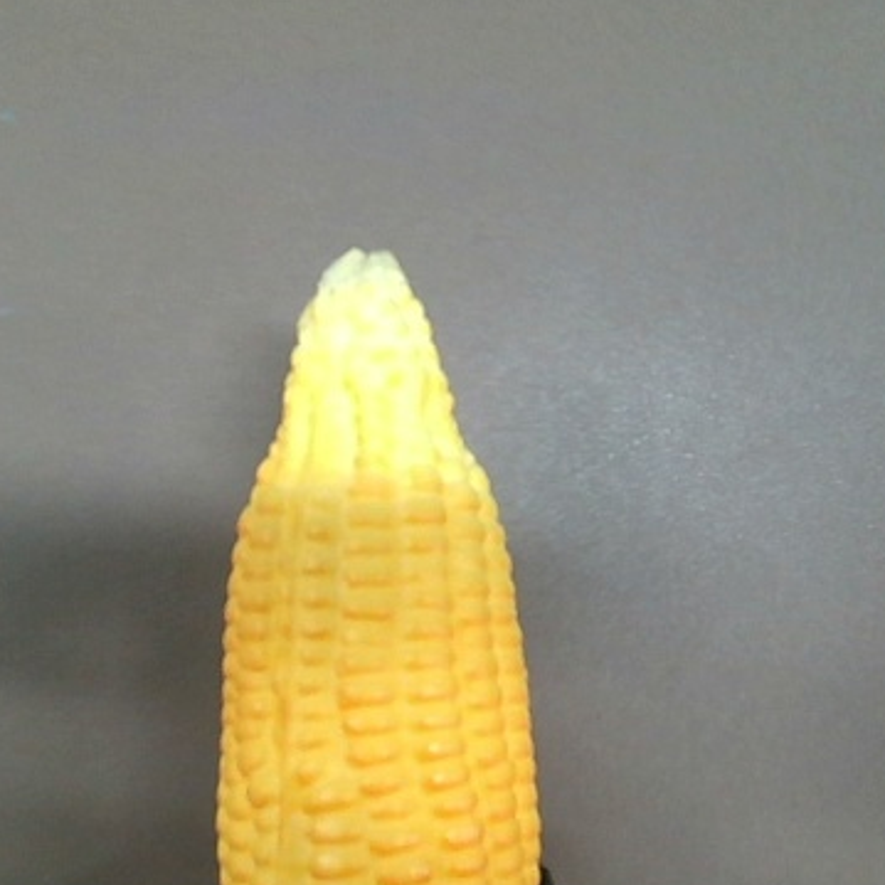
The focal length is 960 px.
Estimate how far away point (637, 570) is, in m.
0.188
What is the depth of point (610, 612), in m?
0.188
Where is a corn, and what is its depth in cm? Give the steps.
Position in the image: (380, 831)
Endpoints: (225, 702), (526, 702)
Apparent size = 526 − 225 = 301 px
Actual size ≈ 4.1 cm
Depth = focal length × actual size / apparent size = 960 × 4.1 / 301 = 13.1 cm
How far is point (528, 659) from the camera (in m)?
0.188
